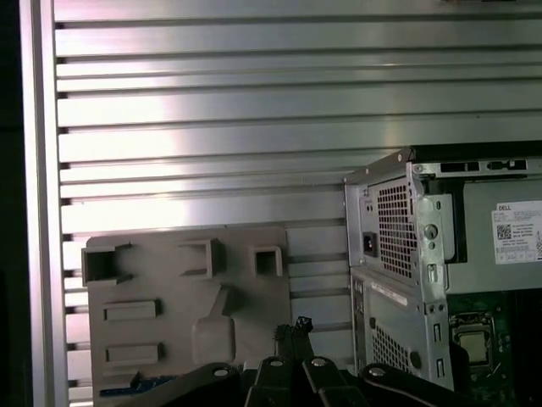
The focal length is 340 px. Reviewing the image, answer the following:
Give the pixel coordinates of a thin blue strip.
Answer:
(131,393)

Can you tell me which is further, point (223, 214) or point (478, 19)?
point (478, 19)

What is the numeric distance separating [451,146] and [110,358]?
0.372m

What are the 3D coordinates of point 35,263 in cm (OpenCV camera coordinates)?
(-25.7, 6.0, 36.3)

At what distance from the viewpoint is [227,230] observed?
14.63 inches

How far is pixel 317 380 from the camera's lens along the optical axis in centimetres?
10.8

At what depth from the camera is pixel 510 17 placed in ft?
1.319

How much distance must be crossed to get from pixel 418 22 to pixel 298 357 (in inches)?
16.38

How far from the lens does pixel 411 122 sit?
39.2 cm

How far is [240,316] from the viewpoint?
367mm

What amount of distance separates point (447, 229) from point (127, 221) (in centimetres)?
31.3

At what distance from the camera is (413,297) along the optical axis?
225mm

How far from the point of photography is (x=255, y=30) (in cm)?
38.4

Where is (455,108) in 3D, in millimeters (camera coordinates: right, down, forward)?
(220, -118, 396)

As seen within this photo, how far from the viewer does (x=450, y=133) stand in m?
0.394

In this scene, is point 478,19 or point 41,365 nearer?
point 41,365

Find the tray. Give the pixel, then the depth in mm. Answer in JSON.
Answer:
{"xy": [170, 297], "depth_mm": 363}

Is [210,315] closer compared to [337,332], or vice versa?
[210,315]

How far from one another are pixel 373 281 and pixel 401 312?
0.181ft
